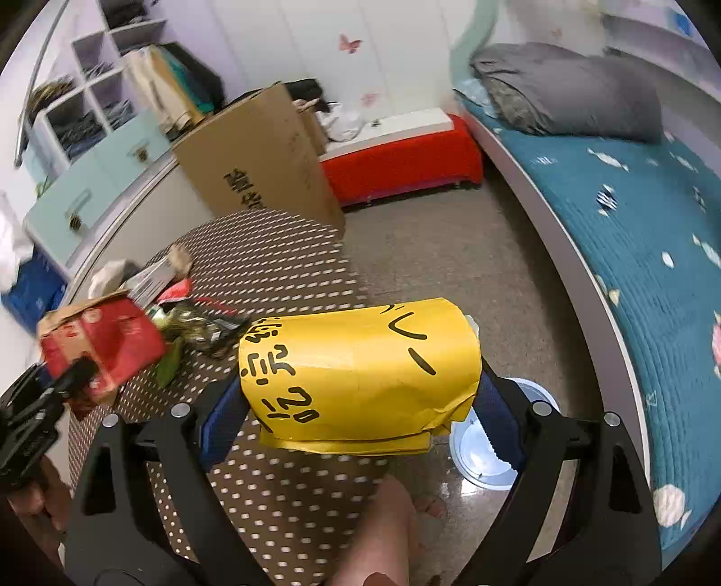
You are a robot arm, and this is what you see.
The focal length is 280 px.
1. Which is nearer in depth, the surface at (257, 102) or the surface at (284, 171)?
The surface at (257, 102) is in front.
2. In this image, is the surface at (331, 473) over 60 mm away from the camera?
yes
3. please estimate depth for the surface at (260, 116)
Somewhere near 774 mm.
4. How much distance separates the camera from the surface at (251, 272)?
Somewhere near 271 mm.
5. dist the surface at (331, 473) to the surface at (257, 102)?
About 1004 mm, straight-line.
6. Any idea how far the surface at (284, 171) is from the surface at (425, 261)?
Best guess: 672 mm.
